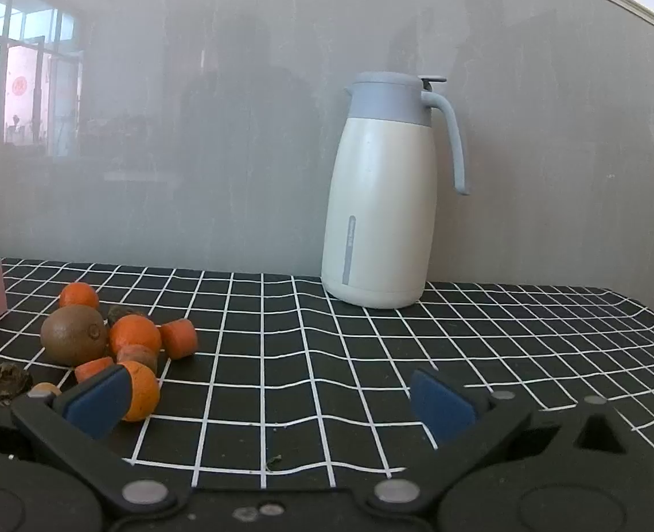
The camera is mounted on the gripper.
Camera-wise, the orange at (142,390) or point (134,520), which is closer? -> I'd say point (134,520).
Pick the nearer of the kiwi at (74,336) and point (588,340). -> The kiwi at (74,336) is closer to the camera.
Where along the depth axis is point (35,51), counting from the camera, in centimetres? No need to be exact. -> The camera is 46cm from point (35,51).
